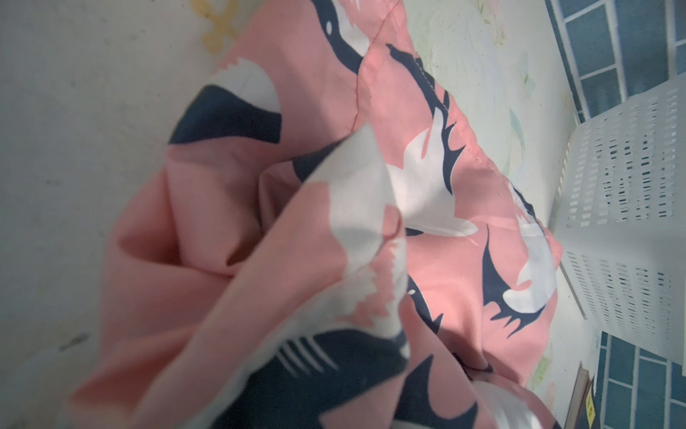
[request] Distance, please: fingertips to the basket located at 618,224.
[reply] Approximately 0.336m.
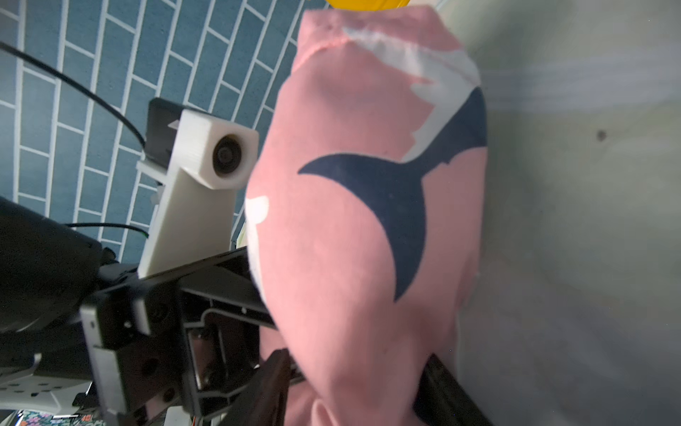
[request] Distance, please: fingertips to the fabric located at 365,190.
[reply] Approximately 0.068m.
